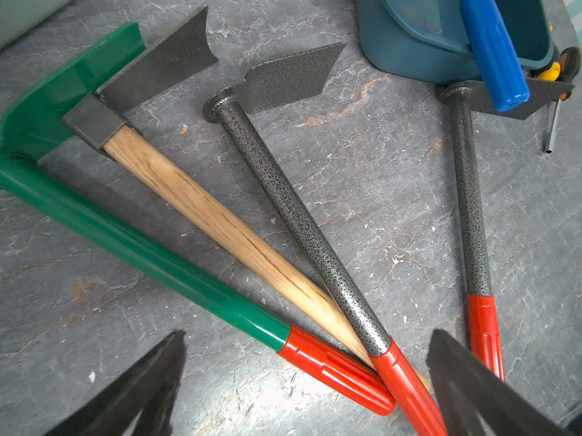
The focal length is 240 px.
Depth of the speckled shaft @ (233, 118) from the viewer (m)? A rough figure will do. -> The camera is 0.19 metres from the speckled shaft @ (233, 118).
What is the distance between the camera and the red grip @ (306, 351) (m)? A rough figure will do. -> That's 0.19 metres.
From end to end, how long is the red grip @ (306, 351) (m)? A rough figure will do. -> I'd say 0.11 metres.
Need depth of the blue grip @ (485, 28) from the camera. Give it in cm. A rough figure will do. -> Somewhere near 23 centimetres.
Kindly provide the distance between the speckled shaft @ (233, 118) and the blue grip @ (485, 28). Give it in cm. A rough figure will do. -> roughly 25 centimetres
